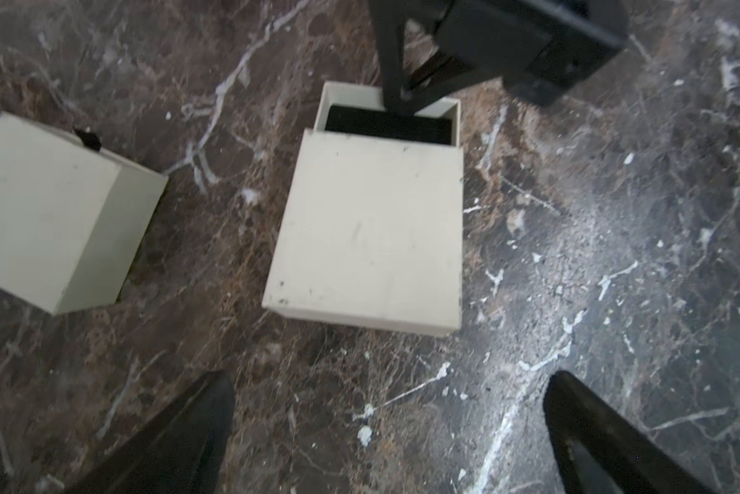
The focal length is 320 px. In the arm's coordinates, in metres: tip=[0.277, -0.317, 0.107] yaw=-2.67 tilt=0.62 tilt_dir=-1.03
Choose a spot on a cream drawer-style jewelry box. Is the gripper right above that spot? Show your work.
Cream drawer-style jewelry box: at (369, 227)
Going straight down, the gripper lands at: (396, 322)
Offset right in the image: about -0.009 m
Offset up in the image: about 0.048 m
Image right, in the arm's axes = (cos(yaw), sin(yaw)) = (cos(-2.67), sin(-2.67)) = (-0.891, -0.454)
Image up, in the arm's axes = (-sin(yaw), cos(yaw)) = (0.454, -0.891)
Move = offset right * image right + offset up * image up = -0.009 * (-0.891, -0.454) + 0.048 * (0.454, -0.891) = (0.030, -0.039) m
Target = tip + move = (0.277, -0.317) + (0.030, -0.039) = (0.307, -0.356) m
Distance to move = sqrt(0.030^2 + (-0.039)^2) = 0.049 m
Lined up (within 0.02 m)? 0.049 >= 0.02, so no
